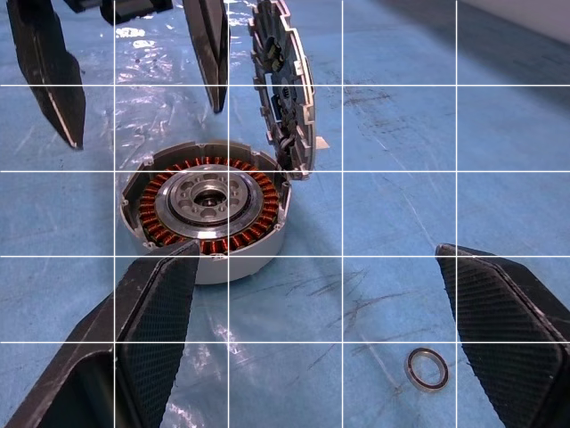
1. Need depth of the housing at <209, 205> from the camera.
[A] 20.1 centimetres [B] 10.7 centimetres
[A]
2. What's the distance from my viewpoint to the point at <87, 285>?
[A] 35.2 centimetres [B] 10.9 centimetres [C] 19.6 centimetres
[C]
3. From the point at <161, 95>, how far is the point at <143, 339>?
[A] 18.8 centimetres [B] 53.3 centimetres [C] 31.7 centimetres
[C]
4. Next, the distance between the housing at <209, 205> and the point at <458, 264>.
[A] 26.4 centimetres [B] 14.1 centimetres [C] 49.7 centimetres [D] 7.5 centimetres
[B]
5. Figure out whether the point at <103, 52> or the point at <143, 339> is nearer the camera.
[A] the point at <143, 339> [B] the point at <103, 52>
[A]
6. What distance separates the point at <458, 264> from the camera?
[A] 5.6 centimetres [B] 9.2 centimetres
[B]
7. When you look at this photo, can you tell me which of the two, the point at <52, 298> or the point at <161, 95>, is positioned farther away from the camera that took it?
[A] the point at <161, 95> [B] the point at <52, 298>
[A]
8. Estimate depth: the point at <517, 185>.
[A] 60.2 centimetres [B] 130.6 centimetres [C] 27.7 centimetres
[C]
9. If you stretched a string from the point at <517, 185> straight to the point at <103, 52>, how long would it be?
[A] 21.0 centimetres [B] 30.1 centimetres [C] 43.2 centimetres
[C]
